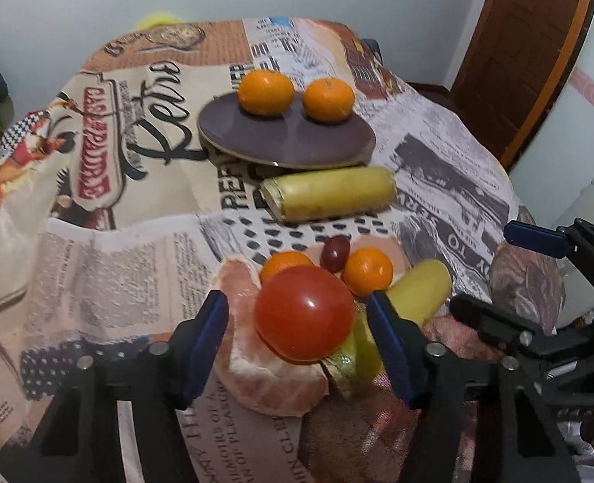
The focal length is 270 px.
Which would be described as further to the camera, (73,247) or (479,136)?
(479,136)

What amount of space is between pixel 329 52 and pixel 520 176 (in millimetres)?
1159

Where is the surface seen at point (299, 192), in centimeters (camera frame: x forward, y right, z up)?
(19.8, 0.2, 3.6)

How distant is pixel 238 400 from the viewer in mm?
121

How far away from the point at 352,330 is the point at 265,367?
1.96 inches

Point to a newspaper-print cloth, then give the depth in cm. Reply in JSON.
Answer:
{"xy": [121, 250], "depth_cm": 18.2}

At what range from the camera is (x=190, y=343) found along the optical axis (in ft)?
0.270

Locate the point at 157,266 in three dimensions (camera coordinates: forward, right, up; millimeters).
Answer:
(179, -101, -20)

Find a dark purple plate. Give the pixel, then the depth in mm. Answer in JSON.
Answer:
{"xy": [280, 144], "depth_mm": 263}

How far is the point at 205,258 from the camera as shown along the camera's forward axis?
0.186 m

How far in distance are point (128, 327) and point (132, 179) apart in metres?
0.141

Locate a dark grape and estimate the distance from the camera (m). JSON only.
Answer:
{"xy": [335, 252], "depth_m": 0.186}

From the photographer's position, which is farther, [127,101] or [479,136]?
[479,136]

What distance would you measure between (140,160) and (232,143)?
0.097 meters

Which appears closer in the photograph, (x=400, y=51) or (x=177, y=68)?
(x=177, y=68)

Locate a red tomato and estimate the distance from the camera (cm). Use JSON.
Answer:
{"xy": [304, 318], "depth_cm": 10.5}

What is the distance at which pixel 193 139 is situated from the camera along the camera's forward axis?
0.256 meters

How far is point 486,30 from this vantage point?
1.130m

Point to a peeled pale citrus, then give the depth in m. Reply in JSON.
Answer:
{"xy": [262, 378], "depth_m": 0.124}

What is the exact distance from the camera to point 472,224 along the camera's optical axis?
0.808 feet

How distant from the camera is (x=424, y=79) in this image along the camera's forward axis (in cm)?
168.4

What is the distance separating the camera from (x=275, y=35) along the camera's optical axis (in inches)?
16.84

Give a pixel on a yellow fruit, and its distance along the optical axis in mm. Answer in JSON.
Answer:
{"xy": [421, 292], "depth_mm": 158}
